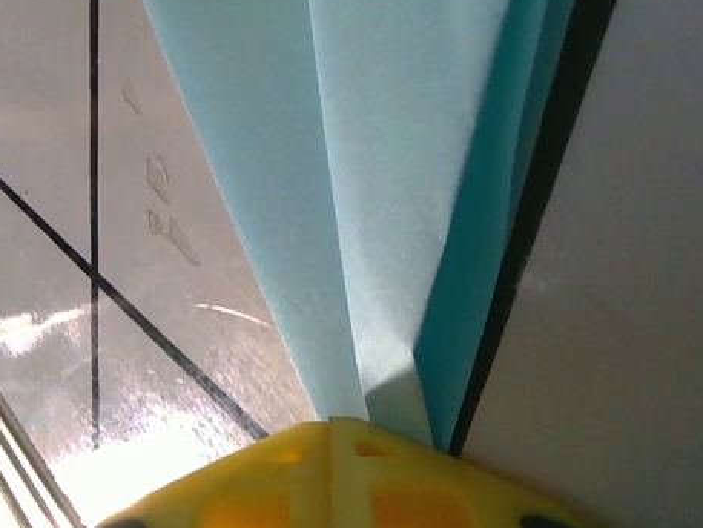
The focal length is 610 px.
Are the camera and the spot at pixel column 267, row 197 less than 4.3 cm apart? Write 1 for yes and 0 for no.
0

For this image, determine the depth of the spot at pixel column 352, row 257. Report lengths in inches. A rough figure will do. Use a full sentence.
The spot at pixel column 352, row 257 has a depth from the camera of 3 in.

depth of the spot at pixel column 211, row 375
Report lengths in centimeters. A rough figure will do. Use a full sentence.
In this image, the depth of the spot at pixel column 211, row 375 is roughly 12 cm.

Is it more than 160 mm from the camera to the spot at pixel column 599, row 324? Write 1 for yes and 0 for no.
0

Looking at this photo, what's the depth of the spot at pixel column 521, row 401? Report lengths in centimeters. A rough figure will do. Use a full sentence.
Measured from the camera, the spot at pixel column 521, row 401 is 7 cm away.

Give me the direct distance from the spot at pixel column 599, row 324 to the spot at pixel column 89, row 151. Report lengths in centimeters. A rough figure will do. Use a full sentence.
The Euclidean distance from the spot at pixel column 599, row 324 to the spot at pixel column 89, row 151 measures 12 cm.

